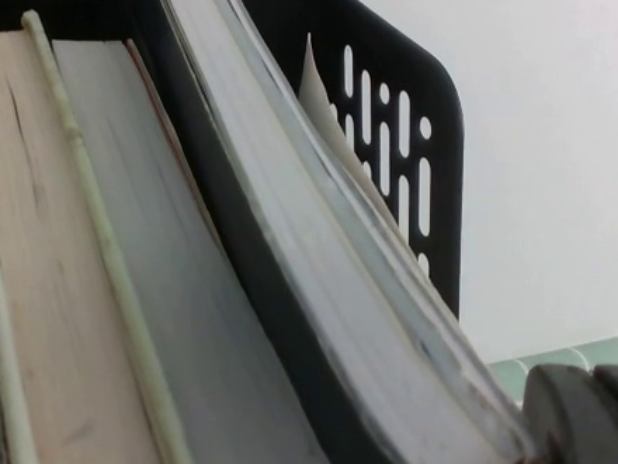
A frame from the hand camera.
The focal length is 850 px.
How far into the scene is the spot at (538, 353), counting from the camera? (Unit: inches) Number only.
26.9

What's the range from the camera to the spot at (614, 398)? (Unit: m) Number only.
0.105

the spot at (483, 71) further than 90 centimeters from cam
No

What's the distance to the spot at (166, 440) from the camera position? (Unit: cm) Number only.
14.0

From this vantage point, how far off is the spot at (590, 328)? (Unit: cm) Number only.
69.5

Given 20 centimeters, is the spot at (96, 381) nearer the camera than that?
Yes

